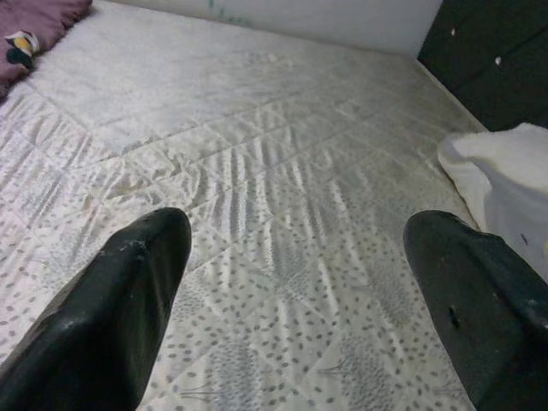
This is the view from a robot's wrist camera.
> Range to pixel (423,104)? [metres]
1.087 m or so.
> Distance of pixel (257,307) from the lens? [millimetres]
About 454 mm.
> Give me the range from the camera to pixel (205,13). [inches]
Estimated at 49.1 in.
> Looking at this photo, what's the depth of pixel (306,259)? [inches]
20.9 in.
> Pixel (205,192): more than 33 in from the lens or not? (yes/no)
no
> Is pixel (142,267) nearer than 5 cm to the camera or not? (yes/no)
no
